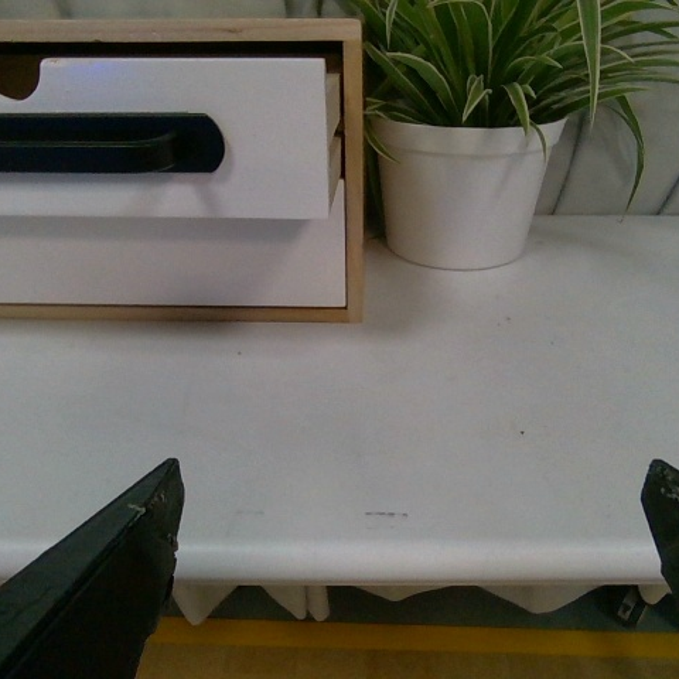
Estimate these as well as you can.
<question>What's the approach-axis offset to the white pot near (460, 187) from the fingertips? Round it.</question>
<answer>16 in</answer>
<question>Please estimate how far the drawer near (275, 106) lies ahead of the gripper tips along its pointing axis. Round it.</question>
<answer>9 in</answer>
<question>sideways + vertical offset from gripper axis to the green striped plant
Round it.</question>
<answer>Right 3 in / up 2 in</answer>
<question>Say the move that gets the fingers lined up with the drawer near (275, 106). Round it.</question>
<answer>Left 2 in / up 1 in</answer>
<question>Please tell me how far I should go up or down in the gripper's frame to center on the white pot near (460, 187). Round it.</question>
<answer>Down 2 in</answer>
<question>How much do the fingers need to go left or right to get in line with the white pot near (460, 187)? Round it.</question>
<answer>Right 3 in</answer>
